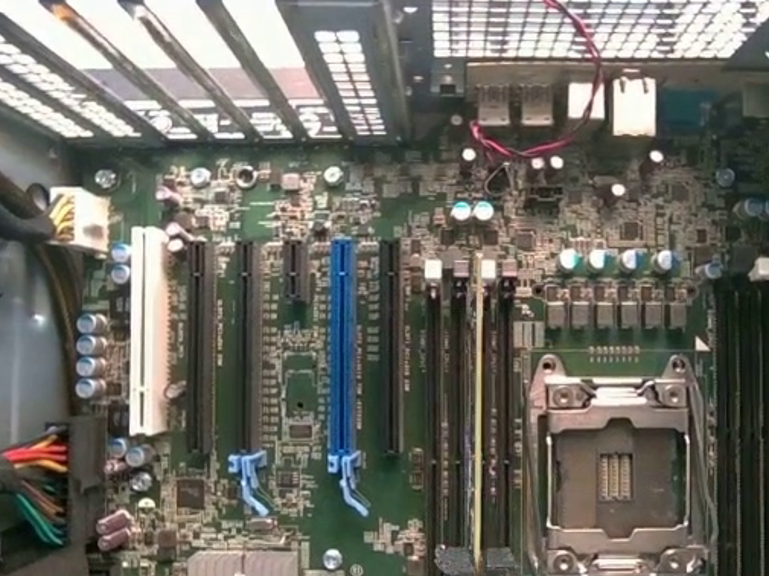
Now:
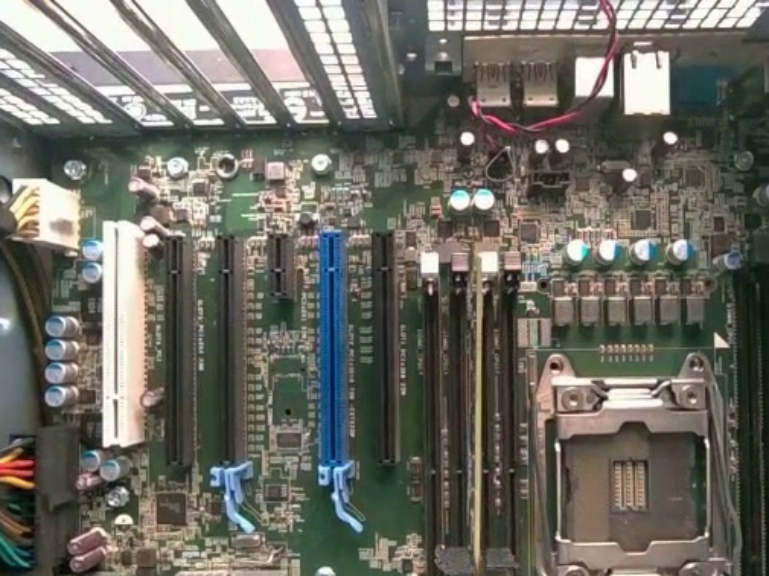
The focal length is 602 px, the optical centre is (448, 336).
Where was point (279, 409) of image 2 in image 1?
[291, 402]
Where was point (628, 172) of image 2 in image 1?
[617, 188]
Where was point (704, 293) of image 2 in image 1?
[686, 300]
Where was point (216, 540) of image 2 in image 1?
[232, 522]
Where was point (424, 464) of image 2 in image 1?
[425, 454]
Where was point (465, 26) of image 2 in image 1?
[468, 54]
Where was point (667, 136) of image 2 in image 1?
[654, 154]
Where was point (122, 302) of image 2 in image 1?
[148, 301]
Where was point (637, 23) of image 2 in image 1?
[625, 53]
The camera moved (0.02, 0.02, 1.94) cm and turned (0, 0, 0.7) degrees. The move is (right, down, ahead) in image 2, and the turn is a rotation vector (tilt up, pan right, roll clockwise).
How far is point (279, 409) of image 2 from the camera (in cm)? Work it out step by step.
Match in image 1: (291, 402)
Lens distortion: small
Without the rotation = (291, 402) rotated by (0, 0, -0.7) degrees = (292, 404)
Parallax in x = 292 − 279 = 13 px
Pixels from centre = 292 − 448 = -156 px
Depth = (focal length × move right − pixels from centre × move ahead) ÷ parallax = (602 × 0.02 − (-156) × 1.94) ÷ 13 = (12.04 − (-302.64)) ÷ 13 = 314.68 ÷ 13 = 24.2 cm
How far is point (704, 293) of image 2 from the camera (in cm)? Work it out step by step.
Match in image 1: (686, 300)
Lens distortion: small
Without the rotation = (686, 300) rotated by (0, 0, -0.7) degrees = (686, 297)
Parallax in x = 686 − 704 = -18 px
Pixels from centre = 686 − 448 = 238 px
Depth = (focal length × move right − pixels from centre × move ahead) ÷ parallax = (602 × 0.02 − 238 × 1.94) ÷ (-18) = (12.04 − 461.72) ÷ (-18) = -449.68 ÷ (-18) = 25.0 cm
